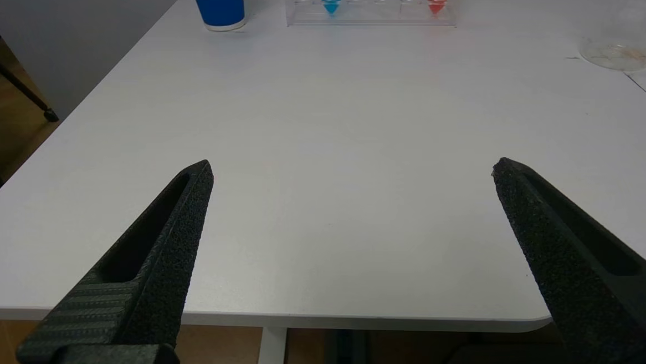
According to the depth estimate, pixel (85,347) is 6.2 centimeters from the camera.
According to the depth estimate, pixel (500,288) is 25.0 centimeters from the camera.
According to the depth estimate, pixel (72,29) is 77.8 centimeters from the camera.
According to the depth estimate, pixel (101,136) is 38.1 centimeters from the camera.
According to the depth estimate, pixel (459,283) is 25.4 centimeters from the camera.
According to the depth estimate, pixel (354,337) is 26.7 centimeters from the camera.
